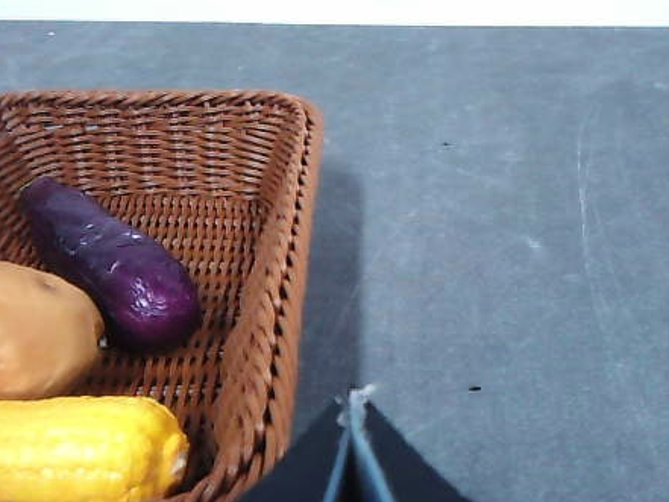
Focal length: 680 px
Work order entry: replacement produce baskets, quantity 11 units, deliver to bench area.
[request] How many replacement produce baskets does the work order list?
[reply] The work order lists 11 units.
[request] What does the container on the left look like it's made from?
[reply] It seems to be made of woven wicker or wicker-style plastic strands.
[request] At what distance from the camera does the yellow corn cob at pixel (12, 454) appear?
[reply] It's 20.1 cm away.
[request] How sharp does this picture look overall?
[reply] Slightly soft and a bit grainy
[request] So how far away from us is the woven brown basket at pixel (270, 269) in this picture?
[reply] Roughly 26.0 cm from the viewpoint.
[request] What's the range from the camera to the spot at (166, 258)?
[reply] Its depth is about 28.5 cm.
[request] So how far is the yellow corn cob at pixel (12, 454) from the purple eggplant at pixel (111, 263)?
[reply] Best guess: 9.5 cm.
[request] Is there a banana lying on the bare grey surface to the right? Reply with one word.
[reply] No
